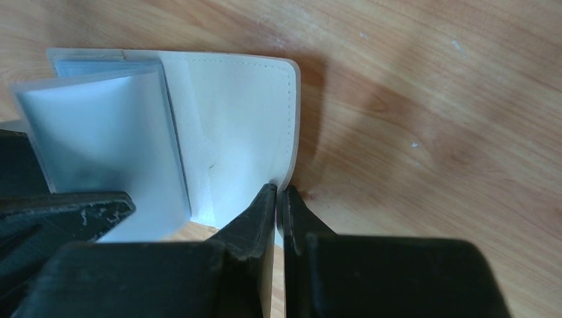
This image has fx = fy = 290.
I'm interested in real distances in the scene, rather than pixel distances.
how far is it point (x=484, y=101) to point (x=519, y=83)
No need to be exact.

0.01 metres

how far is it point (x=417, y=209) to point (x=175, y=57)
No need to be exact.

0.14 metres

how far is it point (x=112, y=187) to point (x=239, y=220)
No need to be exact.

0.08 metres

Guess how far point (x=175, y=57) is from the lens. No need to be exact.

0.14 metres

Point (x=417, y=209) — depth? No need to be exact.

0.13 metres

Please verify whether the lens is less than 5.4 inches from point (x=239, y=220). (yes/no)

yes

